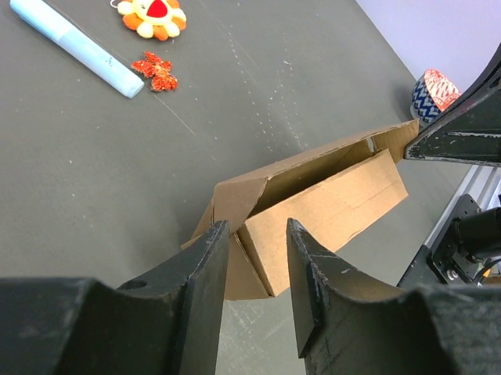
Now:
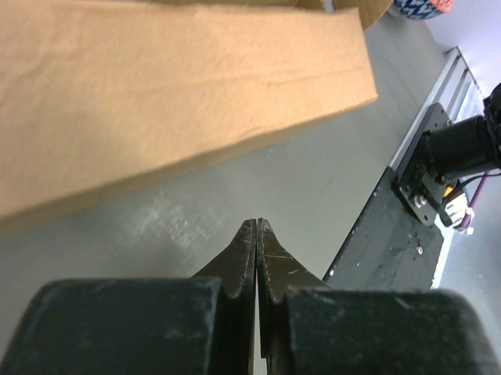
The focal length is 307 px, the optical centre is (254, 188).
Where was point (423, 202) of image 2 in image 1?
[454, 276]
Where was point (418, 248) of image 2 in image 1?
hidden
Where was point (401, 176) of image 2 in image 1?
[434, 253]
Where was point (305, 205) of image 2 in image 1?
[357, 269]
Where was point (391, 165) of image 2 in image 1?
[426, 243]
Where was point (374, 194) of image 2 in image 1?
[411, 265]
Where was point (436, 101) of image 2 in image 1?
[466, 192]
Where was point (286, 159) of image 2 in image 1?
hidden
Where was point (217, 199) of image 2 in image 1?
hidden
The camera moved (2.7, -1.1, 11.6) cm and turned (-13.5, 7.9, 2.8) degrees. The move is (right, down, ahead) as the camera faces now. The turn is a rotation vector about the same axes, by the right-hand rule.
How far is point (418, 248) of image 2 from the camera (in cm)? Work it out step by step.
Match in image 1: hidden, so can't triangulate
Depth by eye: about 31.7 cm
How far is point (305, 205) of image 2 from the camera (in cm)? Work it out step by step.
Match in image 1: (357, 269)
Lens distortion: small
Without the rotation = (357, 269) rotated by (13.5, -7.9, -2.8) degrees = (311, 190)
Shift in y = 190 - 205 = -15 px
Pixels from centre = 190 - 188 = 2 px
Depth = (focal length * move down - pixels from centre * move ahead) / shift = (307 * (-1.1) - 2 * 11.6) / (-15) = (-337.7 - 23.2) / (-15) = -360.9 / (-15) = 24.1 cm
